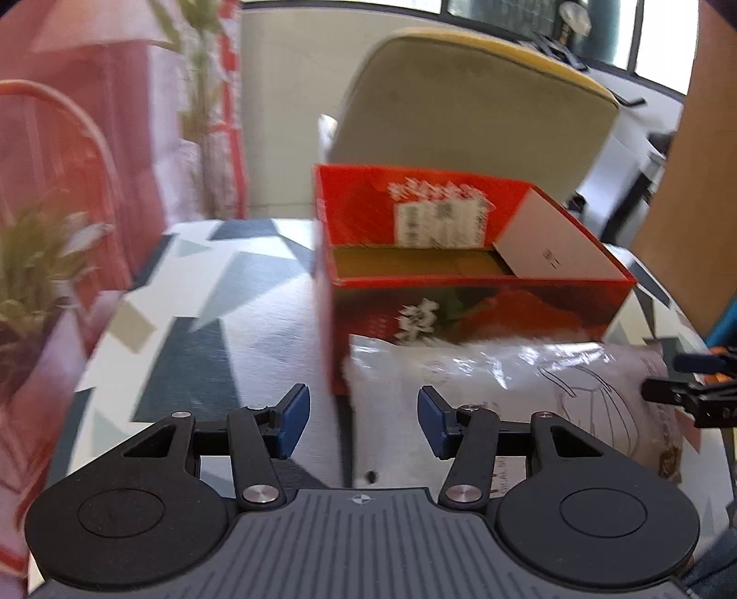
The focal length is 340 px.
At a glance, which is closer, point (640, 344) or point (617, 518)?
point (617, 518)

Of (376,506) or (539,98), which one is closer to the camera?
(376,506)

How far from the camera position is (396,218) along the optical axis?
43.2 cm

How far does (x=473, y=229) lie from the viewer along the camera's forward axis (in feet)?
1.51

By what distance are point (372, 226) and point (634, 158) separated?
4.456 feet

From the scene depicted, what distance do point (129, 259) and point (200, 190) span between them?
25.7cm

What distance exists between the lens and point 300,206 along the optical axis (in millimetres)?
1744

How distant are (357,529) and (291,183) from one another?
1.79 metres

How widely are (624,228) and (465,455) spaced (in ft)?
4.42

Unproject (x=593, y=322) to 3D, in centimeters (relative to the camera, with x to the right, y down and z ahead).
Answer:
(23.0, 1.1, 28.7)

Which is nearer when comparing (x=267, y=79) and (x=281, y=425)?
(x=281, y=425)

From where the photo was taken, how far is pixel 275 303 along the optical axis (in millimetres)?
379

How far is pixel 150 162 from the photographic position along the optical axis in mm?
403

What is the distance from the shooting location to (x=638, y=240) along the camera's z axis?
0.64m

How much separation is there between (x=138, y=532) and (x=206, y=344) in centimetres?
30.6

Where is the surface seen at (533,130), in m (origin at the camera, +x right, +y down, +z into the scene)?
(0.244, -0.258, 0.397)

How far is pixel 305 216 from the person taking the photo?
5.664ft

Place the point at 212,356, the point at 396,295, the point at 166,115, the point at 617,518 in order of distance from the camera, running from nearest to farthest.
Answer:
the point at 617,518 < the point at 396,295 < the point at 212,356 < the point at 166,115

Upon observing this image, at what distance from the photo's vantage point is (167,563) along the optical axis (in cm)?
3.7

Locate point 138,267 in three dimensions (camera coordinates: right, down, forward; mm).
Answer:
(-322, -64, 421)

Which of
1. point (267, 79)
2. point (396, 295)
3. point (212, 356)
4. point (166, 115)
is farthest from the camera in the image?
point (267, 79)

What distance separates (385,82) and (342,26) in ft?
4.12

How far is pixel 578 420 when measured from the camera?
0.609 feet
